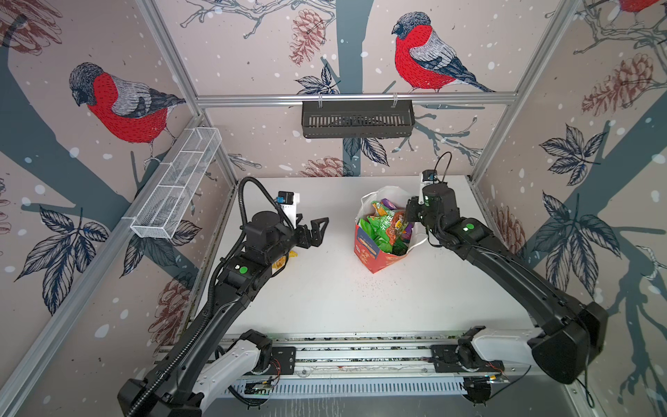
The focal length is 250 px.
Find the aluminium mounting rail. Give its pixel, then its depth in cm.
(395, 357), 75.8 cm
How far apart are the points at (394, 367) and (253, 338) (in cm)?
41.1
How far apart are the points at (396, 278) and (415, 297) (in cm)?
8.9
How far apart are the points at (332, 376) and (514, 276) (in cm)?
56.2
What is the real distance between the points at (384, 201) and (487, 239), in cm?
37.3
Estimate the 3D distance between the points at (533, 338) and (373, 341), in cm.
46.3
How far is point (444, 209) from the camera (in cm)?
55.7
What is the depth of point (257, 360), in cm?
63.1
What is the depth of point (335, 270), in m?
0.96
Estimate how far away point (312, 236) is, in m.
0.63
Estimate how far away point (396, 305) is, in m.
0.85
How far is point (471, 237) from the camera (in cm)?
52.1
